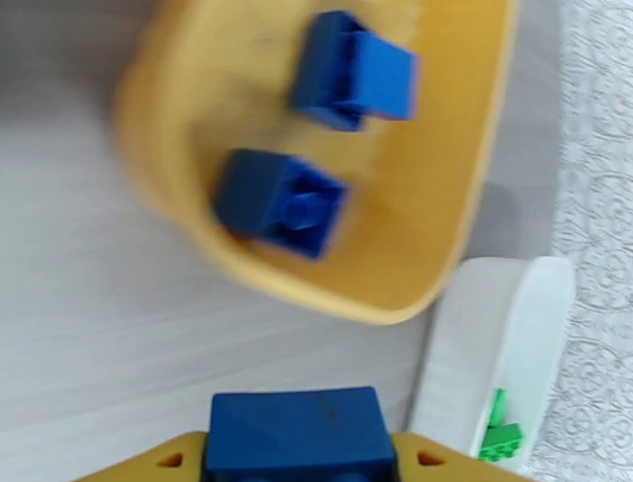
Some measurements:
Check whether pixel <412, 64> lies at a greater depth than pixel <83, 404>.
Yes.
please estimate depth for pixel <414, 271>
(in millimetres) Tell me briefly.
Close to 226 millimeters.
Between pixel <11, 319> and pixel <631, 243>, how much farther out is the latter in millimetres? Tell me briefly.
360 millimeters farther.
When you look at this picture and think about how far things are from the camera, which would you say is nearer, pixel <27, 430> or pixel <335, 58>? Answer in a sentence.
Pixel <27, 430> is closer to the camera.
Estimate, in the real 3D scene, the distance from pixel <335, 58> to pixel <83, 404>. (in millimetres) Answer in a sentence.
It comes to 179 millimeters.
